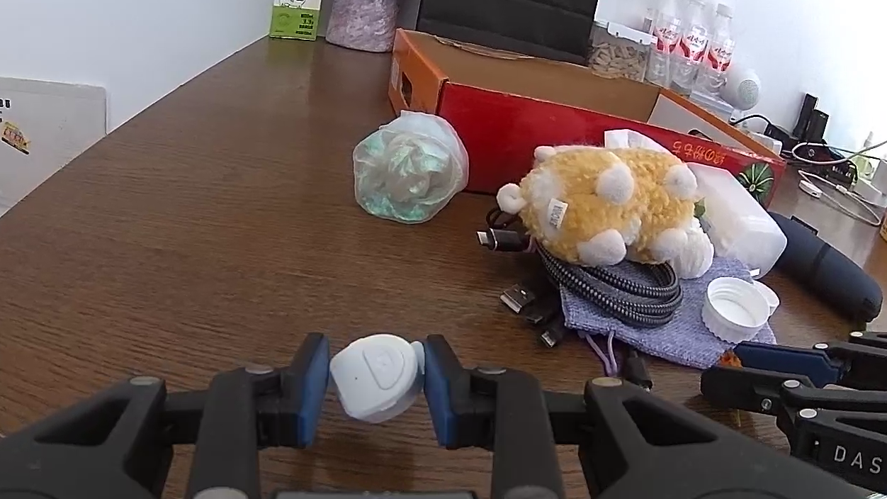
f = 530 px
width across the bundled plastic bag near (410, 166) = 6.7cm
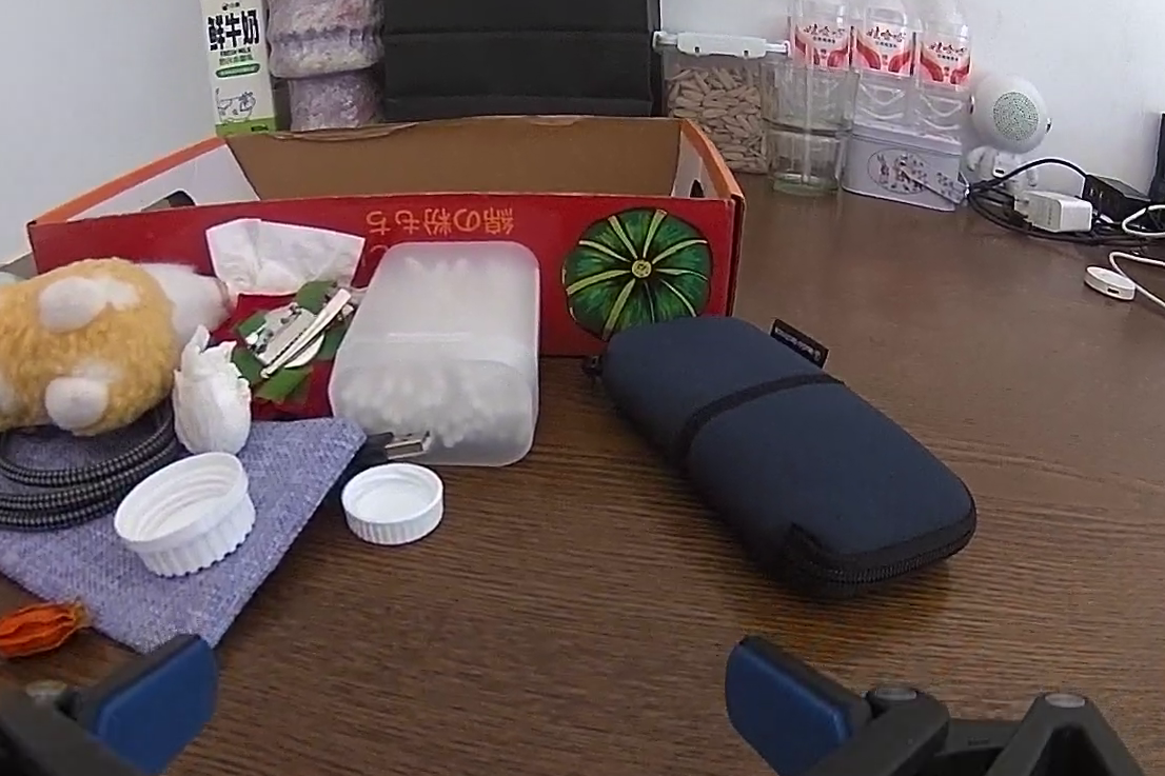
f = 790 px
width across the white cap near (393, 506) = 3.0cm
